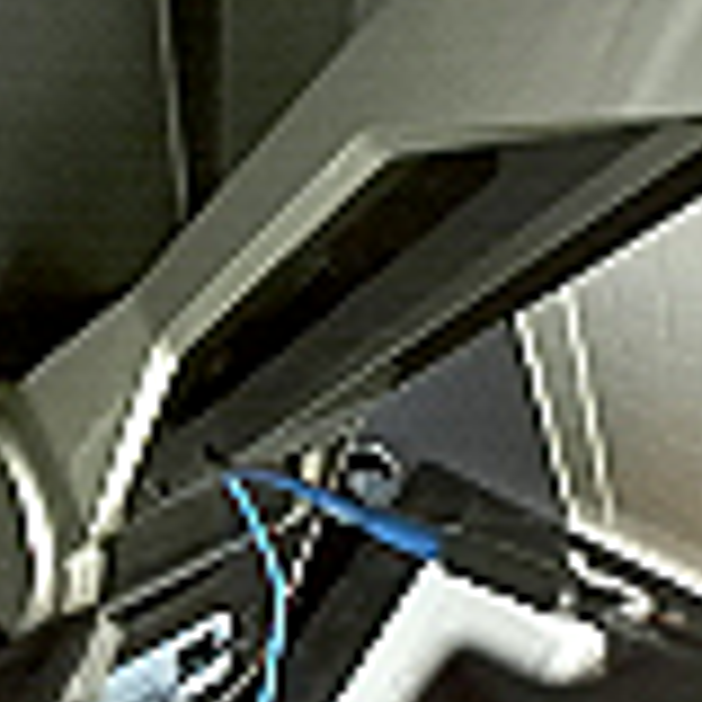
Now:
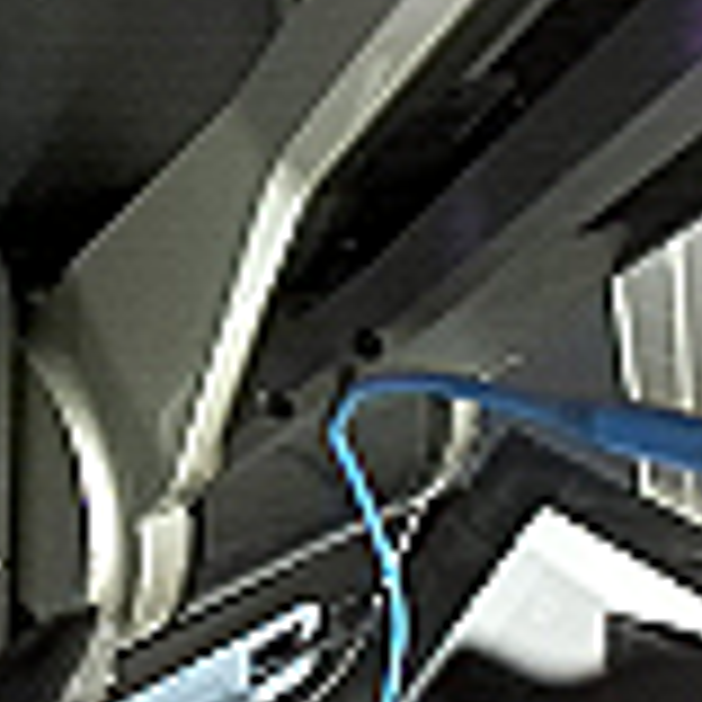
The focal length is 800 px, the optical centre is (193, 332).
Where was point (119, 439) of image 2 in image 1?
[55, 499]
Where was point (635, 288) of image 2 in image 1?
[540, 324]
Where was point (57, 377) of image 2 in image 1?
[10, 449]
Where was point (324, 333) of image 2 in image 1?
[183, 422]
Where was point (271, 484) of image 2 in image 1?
[166, 521]
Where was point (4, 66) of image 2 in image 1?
out of view
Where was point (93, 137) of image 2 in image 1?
[31, 260]
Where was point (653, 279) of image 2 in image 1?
[552, 315]
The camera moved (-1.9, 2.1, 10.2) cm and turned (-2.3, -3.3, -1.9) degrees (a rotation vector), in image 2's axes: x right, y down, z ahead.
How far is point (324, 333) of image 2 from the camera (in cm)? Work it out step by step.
In image 1: (183, 422)
Lens distortion: small
With the camera's turn undone = (183, 422) rotated by (2.3, 3.3, 1.9) degrees = (227, 390)
Disparity in x = 227 - 324 = -97 px
Pixels from centre = 227 - 193 = 34 px
Depth = (focal length × move right - pixels from centre × move ahead) / disparity = (800 × (-1.9) - 34 × 10.2) / (-97) = (-1520 - 346.8) / (-97) = -1866.8 / (-97) = 19.2 cm
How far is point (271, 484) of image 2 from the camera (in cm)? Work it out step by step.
In image 1: (166, 521)
Lens distortion: small
With the camera's turn undone = (166, 521) rotated by (2.3, 3.3, 1.9) degrees = (206, 487)
Disparity in x = 206 - 271 = -65 px
Pixels from centre = 206 - 193 = 13 px
Depth = (focal length × move right - pixels from centre × move ahead) / disparity = (800 × (-1.9) - 13 × 10.2) / (-65) = (-1520 - 132.6) / (-65) = -1652.6 / (-65) = 25.4 cm
